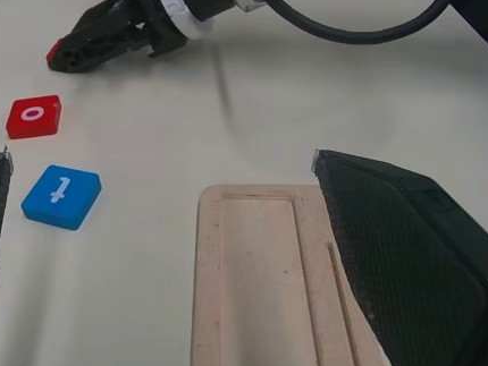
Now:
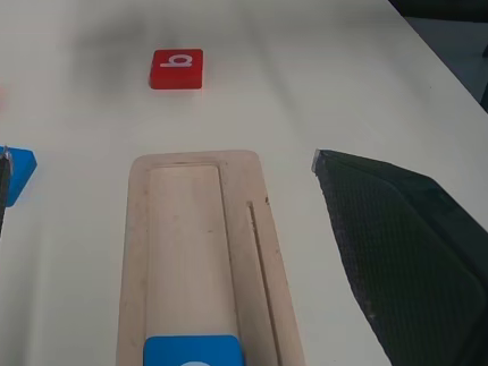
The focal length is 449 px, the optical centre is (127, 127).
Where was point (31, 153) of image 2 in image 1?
[96, 177]
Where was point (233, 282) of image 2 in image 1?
[313, 331]
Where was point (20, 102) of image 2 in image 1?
[84, 122]
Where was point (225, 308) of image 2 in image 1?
[306, 360]
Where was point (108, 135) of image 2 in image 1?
[174, 161]
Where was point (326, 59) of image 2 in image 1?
[405, 91]
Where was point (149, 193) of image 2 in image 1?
[220, 226]
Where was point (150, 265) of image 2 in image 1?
[223, 305]
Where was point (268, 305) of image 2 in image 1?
[354, 360]
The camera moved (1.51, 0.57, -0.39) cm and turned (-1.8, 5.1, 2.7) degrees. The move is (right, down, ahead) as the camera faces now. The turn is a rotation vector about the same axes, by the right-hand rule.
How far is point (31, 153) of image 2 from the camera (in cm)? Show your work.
In image 1: (96, 177)
Lens distortion: small
Corrected for the turn = (96, 177) rotated by (1.8, -5.1, -2.7) degrees = (58, 166)
Shift in x = 58 − 31 = 27 px
Pixels from centre = 58 − 127 = -69 px
Depth = (focal length × move right − pixels from centre × move ahead) ÷ shift = (449 × 1.51 − (-69) × (-0.39)) ÷ 27 = (677.99 − 26.91) ÷ 27 = 651.08 ÷ 27 = 24.1 cm
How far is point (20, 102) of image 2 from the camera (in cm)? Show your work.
In image 1: (84, 122)
Lens distortion: small
Corrected for the turn = (84, 122) rotated by (1.8, -5.1, -2.7) degrees = (43, 111)
Shift in x = 43 − 20 = 23 px
Pixels from centre = 43 − 127 = -84 px
Depth = (focal length × move right − pixels from centre × move ahead) ÷ shift = (449 × 1.51 − (-84) × (-0.39)) ÷ 23 = (677.99 − 32.76) ÷ 23 = 645.23 ÷ 23 = 28.1 cm
